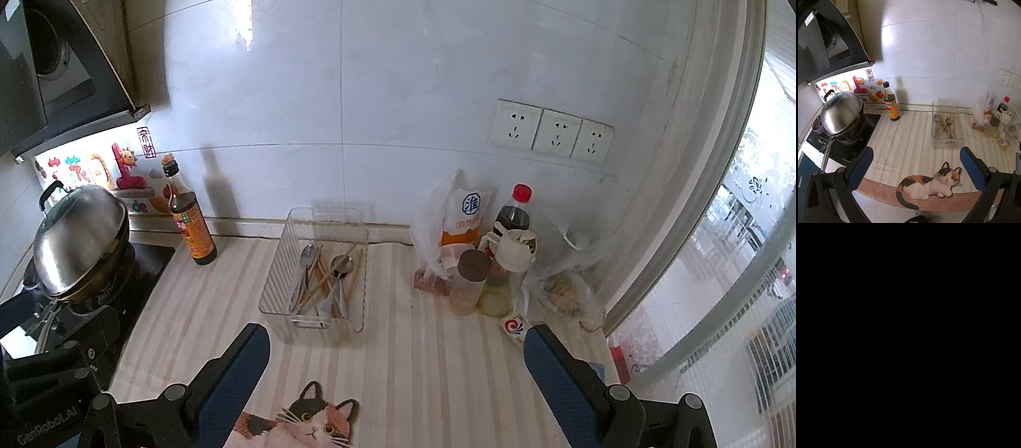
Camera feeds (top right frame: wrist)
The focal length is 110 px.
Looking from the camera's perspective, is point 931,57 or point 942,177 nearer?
point 942,177

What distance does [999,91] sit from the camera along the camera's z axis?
17.50 inches

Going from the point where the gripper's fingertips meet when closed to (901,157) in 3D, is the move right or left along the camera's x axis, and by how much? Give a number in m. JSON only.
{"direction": "left", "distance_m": 0.051}

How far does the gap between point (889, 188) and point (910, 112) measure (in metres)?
0.46

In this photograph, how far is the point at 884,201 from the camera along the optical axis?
1.008ft

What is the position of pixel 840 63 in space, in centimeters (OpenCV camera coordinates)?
(-37.3, -26.0, 43.4)

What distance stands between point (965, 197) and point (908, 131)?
438 mm

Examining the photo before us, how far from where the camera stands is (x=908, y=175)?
1.288 ft

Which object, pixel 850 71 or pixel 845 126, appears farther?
pixel 850 71

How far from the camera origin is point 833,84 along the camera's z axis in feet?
2.17

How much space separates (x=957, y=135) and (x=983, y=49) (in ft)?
1.51

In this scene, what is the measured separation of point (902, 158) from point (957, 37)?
601 mm

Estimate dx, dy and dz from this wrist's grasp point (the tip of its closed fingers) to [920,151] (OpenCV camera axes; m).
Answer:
(0.040, 0.147, 0.347)

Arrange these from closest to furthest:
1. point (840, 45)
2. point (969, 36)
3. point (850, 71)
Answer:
point (969, 36) → point (840, 45) → point (850, 71)

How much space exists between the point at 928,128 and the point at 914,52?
0.40 metres

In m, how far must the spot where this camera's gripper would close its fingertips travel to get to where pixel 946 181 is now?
0.36

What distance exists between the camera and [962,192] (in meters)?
0.30

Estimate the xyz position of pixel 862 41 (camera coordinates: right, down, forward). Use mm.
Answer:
(-245, -357, 409)

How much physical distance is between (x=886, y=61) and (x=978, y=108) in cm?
54.1

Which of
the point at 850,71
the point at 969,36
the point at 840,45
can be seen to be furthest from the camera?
the point at 850,71

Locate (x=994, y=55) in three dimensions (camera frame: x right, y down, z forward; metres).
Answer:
(0.402, -0.282, 0.329)

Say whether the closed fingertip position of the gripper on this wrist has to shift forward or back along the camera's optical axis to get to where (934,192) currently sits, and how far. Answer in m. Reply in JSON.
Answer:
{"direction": "forward", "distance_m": 0.193}

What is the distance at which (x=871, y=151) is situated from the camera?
0.10 m

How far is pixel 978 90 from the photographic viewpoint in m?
0.49

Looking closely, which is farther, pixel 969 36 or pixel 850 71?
pixel 850 71

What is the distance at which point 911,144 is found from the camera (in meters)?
0.51

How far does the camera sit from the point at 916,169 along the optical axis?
16.12 inches
